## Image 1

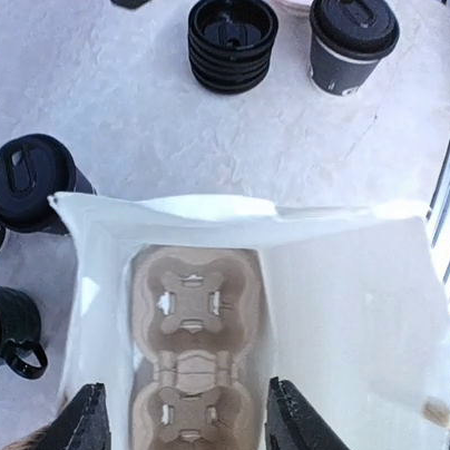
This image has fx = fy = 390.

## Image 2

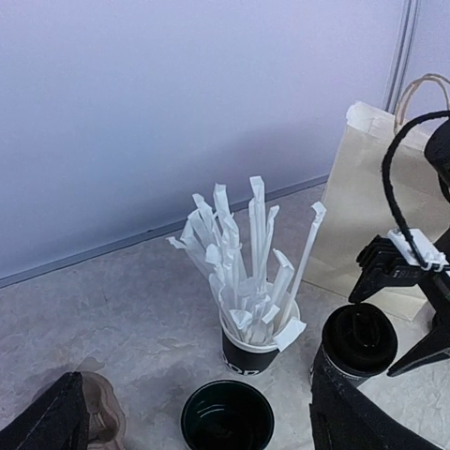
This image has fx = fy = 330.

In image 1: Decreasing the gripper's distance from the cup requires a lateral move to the left.
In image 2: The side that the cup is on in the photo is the right.
